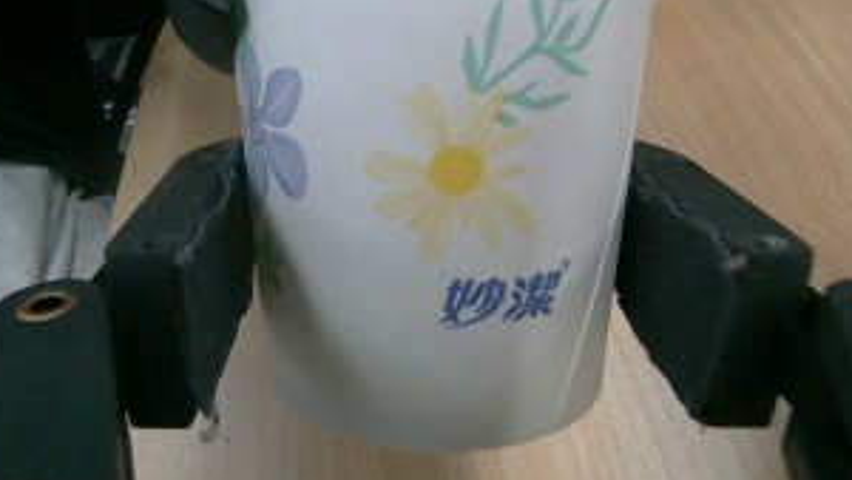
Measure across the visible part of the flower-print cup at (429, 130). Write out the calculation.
Physical size ≈ 5.1 cm
Edge pixels: (245, 130), (631, 130)
Size in the image = 631 - 245 = 386 px
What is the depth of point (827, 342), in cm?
6.1
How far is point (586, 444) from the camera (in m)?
0.191
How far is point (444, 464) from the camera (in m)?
0.195
